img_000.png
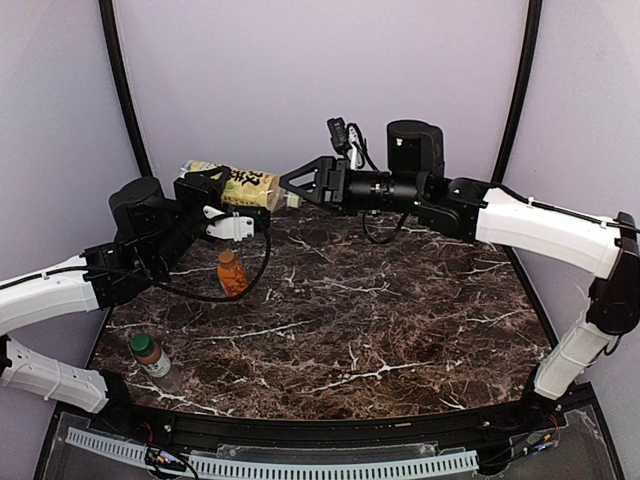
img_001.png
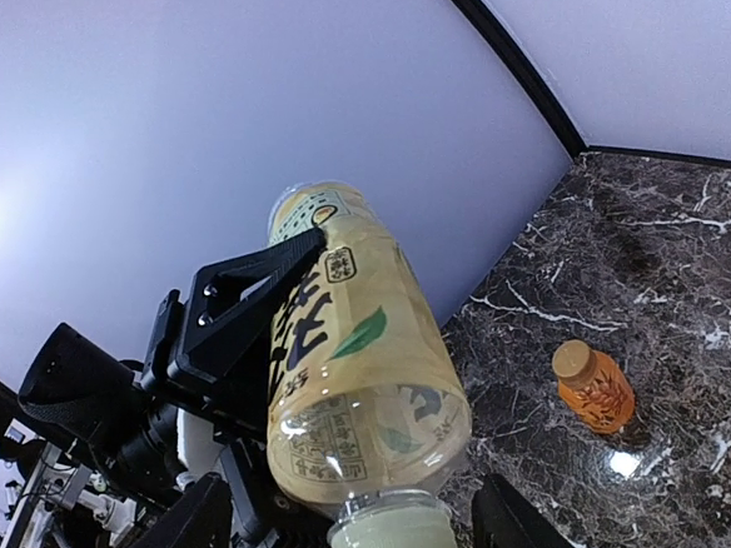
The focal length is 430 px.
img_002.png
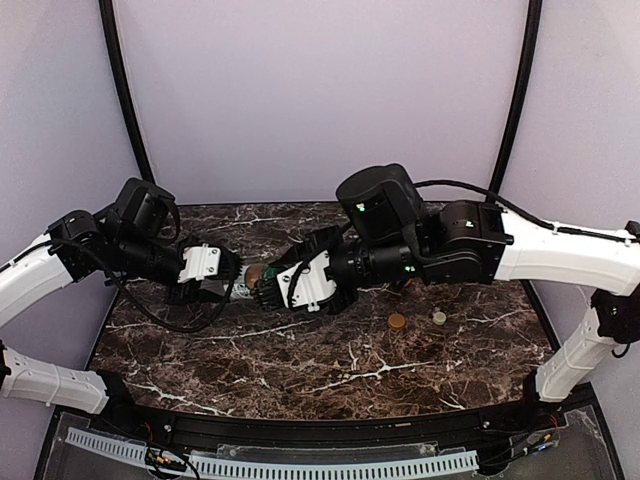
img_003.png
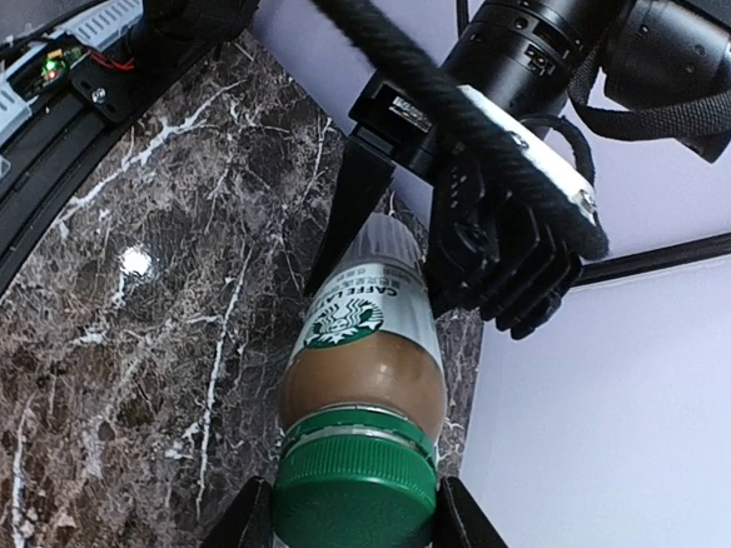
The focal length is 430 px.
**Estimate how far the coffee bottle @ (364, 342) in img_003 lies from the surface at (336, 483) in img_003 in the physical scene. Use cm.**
4.0

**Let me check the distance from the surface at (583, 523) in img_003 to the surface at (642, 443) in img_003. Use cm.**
15.7

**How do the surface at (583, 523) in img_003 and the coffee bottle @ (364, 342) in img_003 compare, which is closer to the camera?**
coffee bottle @ (364, 342) in img_003

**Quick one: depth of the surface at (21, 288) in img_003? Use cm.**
25.8

